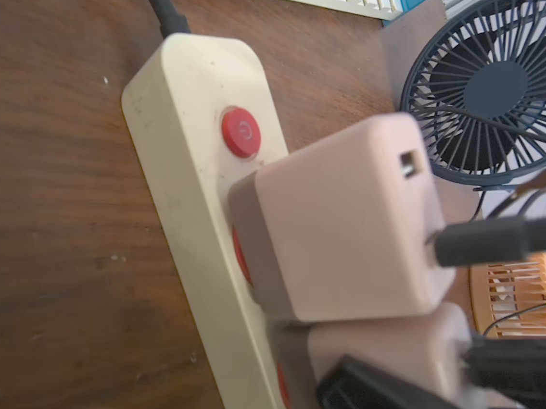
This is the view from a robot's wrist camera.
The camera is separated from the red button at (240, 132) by 11.4 centimetres.
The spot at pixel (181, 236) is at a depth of 11.2 centimetres.
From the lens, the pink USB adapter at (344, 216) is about 9.1 centimetres away.
